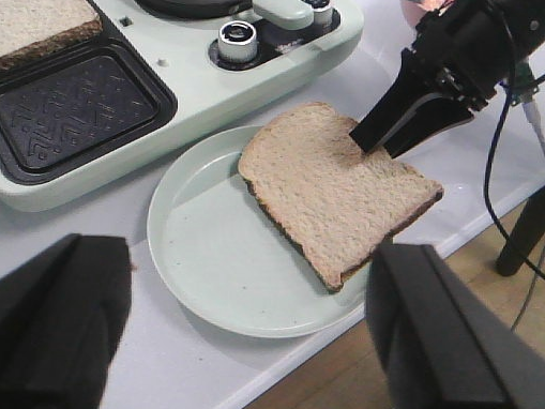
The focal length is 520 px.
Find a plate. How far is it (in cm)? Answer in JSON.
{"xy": [223, 266], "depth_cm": 38.6}
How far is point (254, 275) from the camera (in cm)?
38.2
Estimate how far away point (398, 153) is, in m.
0.403
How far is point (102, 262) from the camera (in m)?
0.102
